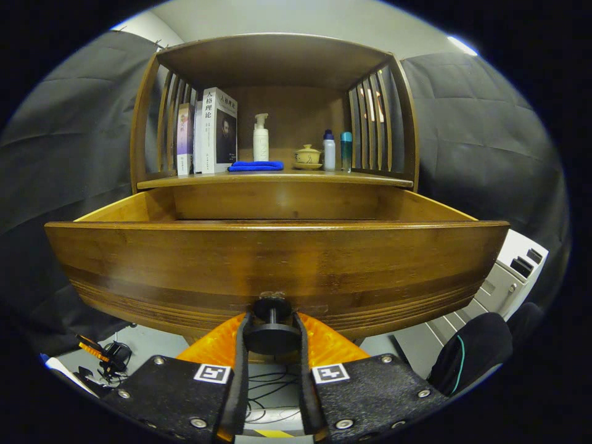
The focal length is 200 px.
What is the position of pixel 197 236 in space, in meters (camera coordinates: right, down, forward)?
(-0.063, 0.010, 0.119)

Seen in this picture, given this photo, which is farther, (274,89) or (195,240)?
(274,89)

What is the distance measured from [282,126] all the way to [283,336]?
0.677 meters

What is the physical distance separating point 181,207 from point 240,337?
0.413 meters

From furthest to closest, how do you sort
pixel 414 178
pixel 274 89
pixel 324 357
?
pixel 274 89 → pixel 414 178 → pixel 324 357

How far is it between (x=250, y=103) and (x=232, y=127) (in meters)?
0.159

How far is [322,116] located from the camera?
0.611 m

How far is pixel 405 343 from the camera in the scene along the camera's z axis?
2.284 feet

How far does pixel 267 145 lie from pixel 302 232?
490 mm

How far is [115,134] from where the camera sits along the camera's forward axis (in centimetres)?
57.4

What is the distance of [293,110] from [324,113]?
10.5 cm

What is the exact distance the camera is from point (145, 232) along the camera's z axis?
11.4 cm

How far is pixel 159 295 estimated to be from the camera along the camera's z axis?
0.437 feet

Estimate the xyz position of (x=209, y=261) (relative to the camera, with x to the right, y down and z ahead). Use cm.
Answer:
(-5.9, 3.1, 12.6)

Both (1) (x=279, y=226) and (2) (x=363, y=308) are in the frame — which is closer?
(1) (x=279, y=226)

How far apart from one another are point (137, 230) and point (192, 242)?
0.047 meters

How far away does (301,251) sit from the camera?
0.422 ft

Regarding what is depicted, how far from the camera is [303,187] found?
0.432 m

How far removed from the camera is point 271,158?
64.2cm

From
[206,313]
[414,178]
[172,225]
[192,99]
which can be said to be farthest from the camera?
[192,99]

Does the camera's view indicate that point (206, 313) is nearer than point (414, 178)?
Yes

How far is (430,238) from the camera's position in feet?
0.448

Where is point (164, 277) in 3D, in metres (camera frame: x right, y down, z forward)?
(-0.102, 0.050, 0.128)
